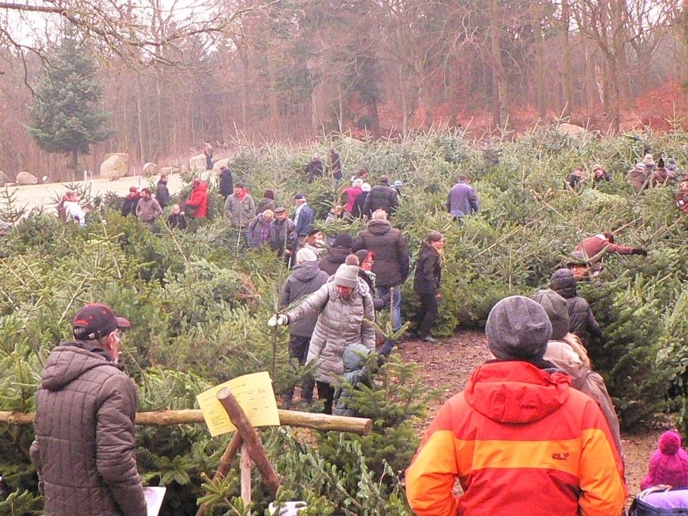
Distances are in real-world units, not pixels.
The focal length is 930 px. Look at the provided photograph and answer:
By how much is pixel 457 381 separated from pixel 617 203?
7450 mm

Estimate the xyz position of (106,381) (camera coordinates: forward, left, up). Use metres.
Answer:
(3.87, 1.01, -0.53)

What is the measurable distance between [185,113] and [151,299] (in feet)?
152

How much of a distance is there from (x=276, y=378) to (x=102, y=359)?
8.89ft

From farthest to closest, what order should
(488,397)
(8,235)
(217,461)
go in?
(8,235), (217,461), (488,397)

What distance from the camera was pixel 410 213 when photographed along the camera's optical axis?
15853 mm

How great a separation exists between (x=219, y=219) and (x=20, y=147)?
34.8 m

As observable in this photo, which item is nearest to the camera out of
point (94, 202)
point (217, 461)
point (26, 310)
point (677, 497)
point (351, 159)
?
point (677, 497)

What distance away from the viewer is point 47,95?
41.9 meters

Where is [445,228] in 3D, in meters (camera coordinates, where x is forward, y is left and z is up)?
(13.78, -1.48, 0.44)

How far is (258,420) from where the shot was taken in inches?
167

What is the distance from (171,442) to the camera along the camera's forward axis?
490 cm

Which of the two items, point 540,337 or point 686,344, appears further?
point 686,344

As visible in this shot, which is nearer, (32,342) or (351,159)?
(32,342)

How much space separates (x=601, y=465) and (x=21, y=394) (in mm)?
3094

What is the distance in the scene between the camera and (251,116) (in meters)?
53.3

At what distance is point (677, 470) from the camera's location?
4.02m

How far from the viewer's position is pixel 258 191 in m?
20.6

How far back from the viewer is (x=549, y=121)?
4462 centimetres

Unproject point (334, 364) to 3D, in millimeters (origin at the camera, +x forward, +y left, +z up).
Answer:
(7357, 75, -844)

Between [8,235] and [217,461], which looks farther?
[8,235]

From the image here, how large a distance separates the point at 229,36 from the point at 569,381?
1475cm

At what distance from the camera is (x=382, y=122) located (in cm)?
5293
